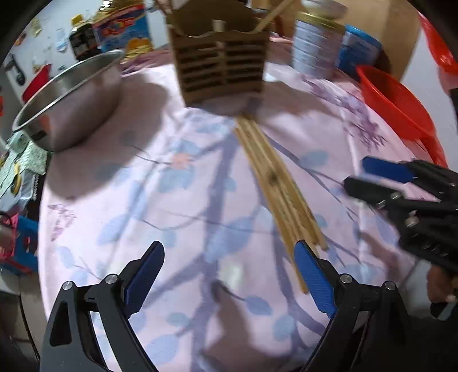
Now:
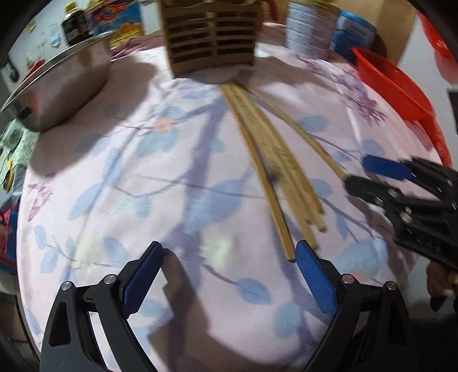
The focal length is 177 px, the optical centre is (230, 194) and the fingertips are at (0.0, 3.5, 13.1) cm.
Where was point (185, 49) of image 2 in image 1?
[196, 79]
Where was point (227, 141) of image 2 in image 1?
[239, 180]
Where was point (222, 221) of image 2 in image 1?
[235, 252]
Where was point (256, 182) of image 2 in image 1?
[263, 218]
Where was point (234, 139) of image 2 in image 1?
[244, 178]
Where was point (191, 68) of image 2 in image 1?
[202, 97]
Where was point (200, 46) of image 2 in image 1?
[211, 76]
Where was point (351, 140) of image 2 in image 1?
[349, 171]
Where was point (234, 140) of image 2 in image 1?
[244, 179]
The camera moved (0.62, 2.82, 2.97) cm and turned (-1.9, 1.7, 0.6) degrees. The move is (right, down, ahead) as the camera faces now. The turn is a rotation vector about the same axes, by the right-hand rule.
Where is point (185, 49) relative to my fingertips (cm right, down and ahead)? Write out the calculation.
Match in image 1: (196, 79)
Lens distortion: too large to triangulate
Depth ≈ 18.0 cm
Right of the camera ≈ -6.3 cm
Down from the camera ≈ -20.4 cm
Offset = (right, down, depth) − fingertips = (-6.3, -20.4, 18.0) − (0.0, 3.5, 13.1) = (-6.3, -23.9, 4.9) cm
Is that point where the fingertips would close? no
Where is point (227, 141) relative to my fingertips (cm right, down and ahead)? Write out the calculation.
Match in image 1: (239, 180)
Lens distortion: small
Corrected for the turn = (239, 180) rotated by (1.9, -1.7, -0.6) degrees = (234, 174)
Shift in y = 174 − 141 = 33 px
Pixels from centre = 174 − 194 = -20 px
Depth = (focal length × move down − pixels from centre × move ahead) / shift = (177 × 2.82 − (-20) × 2.97) / 33 = (499.14 − (-59.4)) / 33 = 558.54 / 33 = 16.9 cm
Right of the camera ≈ -0.2 cm
Down from the camera ≈ -5.3 cm
Offset = (right, down, depth) − fingertips = (-0.2, -5.3, 16.9) − (0.0, 3.5, 13.1) = (-0.2, -8.8, 3.8) cm
Is that point where the fingertips would close? no
